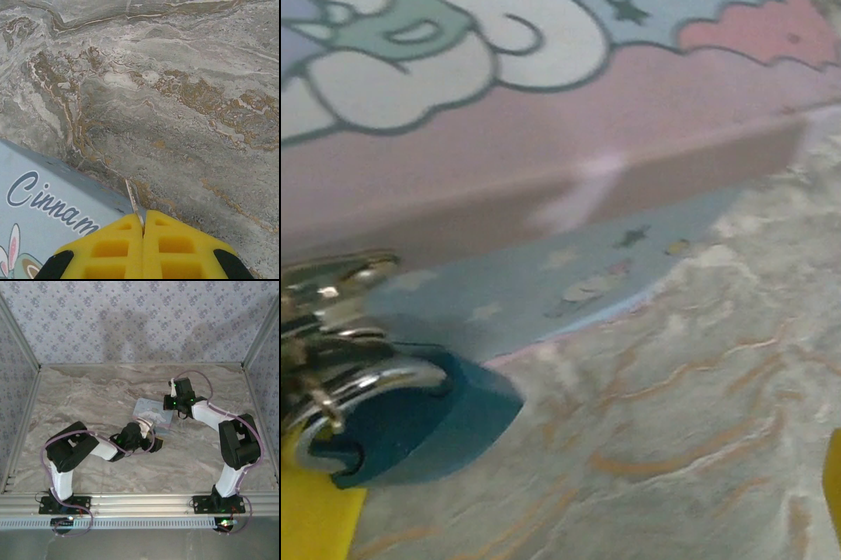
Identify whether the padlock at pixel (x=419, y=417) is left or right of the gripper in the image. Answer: Left
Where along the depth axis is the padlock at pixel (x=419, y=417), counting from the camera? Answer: 0.072 m
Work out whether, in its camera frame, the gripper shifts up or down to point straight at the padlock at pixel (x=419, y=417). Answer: Up
